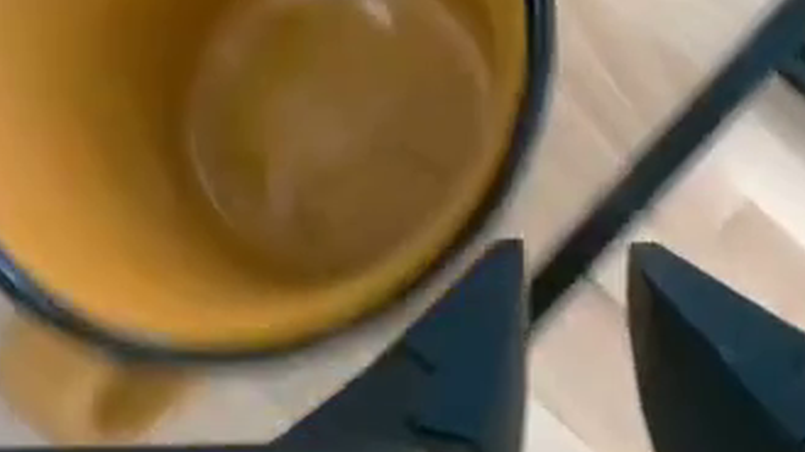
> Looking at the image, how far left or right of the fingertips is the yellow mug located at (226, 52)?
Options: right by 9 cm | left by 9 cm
left by 9 cm
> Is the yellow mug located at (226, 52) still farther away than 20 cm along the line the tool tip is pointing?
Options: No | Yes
No
